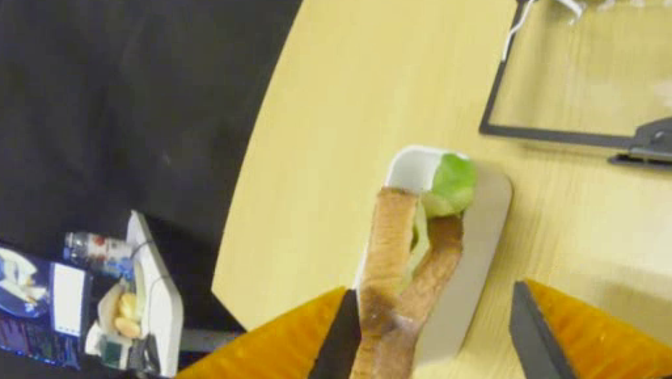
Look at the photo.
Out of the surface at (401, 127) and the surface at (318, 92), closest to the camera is the surface at (401, 127).
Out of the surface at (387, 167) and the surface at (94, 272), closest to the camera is the surface at (387, 167).
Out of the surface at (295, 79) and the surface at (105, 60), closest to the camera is the surface at (295, 79).
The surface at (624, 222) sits 20.4 cm from the camera.
